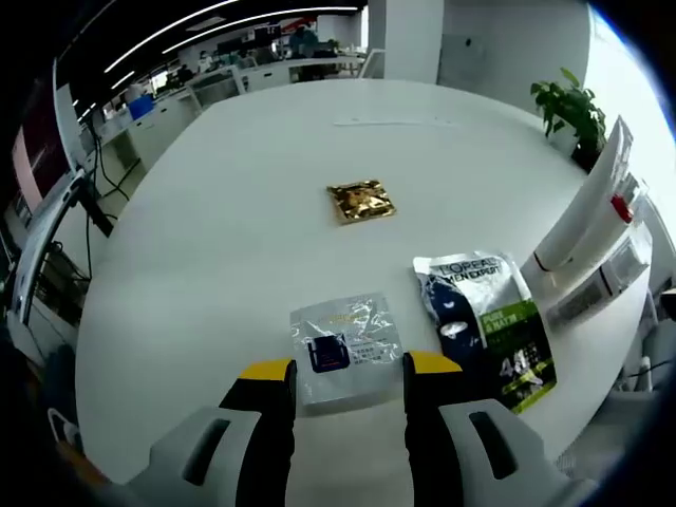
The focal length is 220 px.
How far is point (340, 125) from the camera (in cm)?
37.9
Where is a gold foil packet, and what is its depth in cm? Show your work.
Pixel: (360, 201)
Edge pixels: (336, 205), (387, 196)
Size in the image = sqrt((387 - 336)^2 + (205 - 196)^2) = 52 px
Actual size ≈ 5.8 cm
Depth = focal length * actual size / size in the image = 220 * 5.8 / 52 = 24.5 cm
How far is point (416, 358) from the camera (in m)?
0.090
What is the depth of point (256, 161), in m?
0.307
